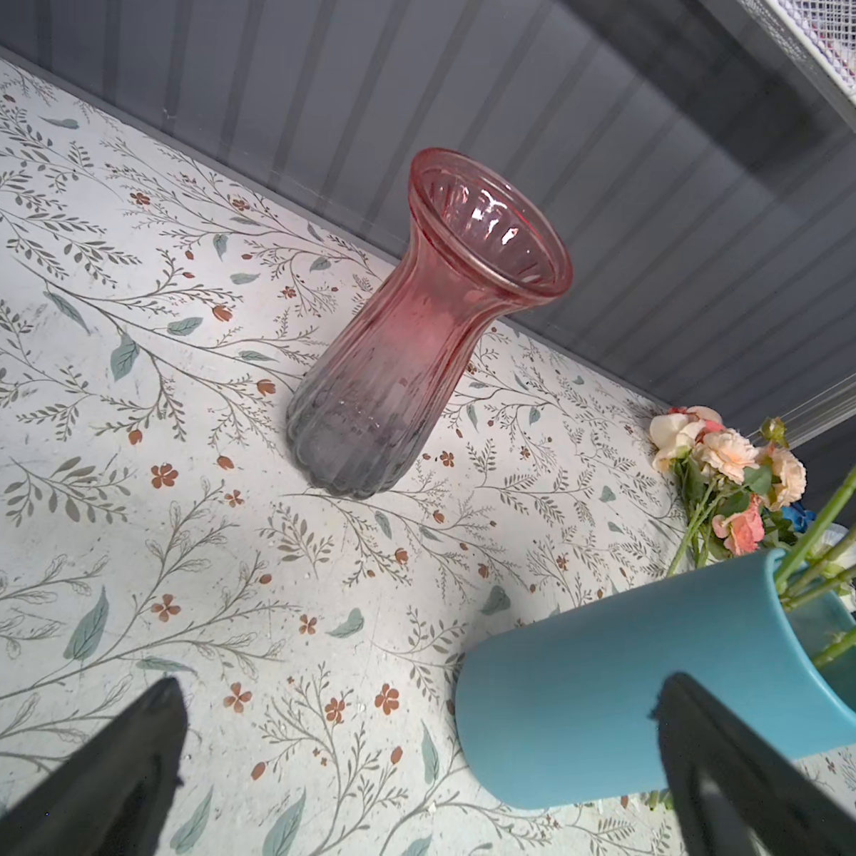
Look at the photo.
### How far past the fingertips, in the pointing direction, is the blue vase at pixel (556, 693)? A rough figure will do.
approx. 103 millimeters

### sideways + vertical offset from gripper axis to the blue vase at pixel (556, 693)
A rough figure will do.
right: 71 millimeters, down: 142 millimeters

